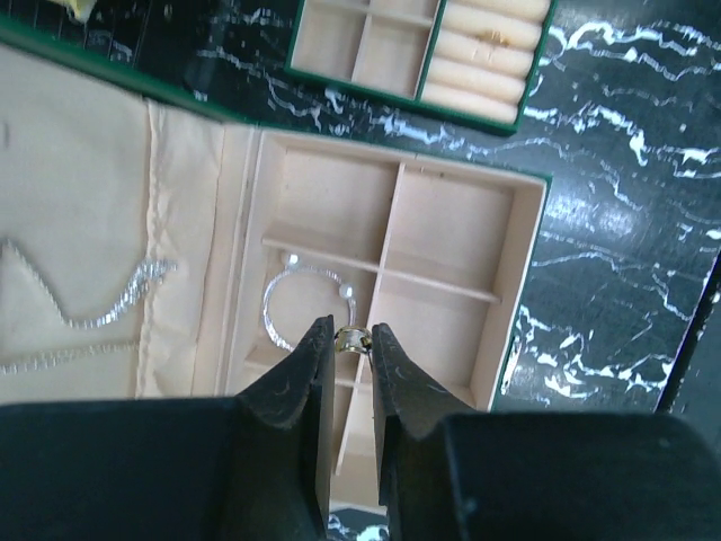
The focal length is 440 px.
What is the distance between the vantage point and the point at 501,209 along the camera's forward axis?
0.300 m

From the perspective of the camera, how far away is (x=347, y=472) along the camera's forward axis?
1.044ft

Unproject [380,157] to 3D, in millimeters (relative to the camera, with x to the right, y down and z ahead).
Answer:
(11, -73, 273)

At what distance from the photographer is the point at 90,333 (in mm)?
209

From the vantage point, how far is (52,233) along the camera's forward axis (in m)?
0.178

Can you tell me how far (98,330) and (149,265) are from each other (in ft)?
0.130

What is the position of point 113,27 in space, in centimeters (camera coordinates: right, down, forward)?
(-17.4, -17.3, 30.4)

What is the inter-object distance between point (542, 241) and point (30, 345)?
0.300 m

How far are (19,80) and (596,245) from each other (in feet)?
1.075

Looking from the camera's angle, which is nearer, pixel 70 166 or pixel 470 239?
pixel 70 166

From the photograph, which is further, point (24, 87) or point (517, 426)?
point (24, 87)

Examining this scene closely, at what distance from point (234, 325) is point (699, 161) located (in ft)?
1.071

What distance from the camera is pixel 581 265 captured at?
31.0 centimetres

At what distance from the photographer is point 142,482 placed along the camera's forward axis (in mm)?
30

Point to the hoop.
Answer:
[270, 317]

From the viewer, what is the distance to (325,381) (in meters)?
0.092

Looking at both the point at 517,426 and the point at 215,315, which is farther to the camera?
the point at 215,315

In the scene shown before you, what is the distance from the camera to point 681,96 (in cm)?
28.9
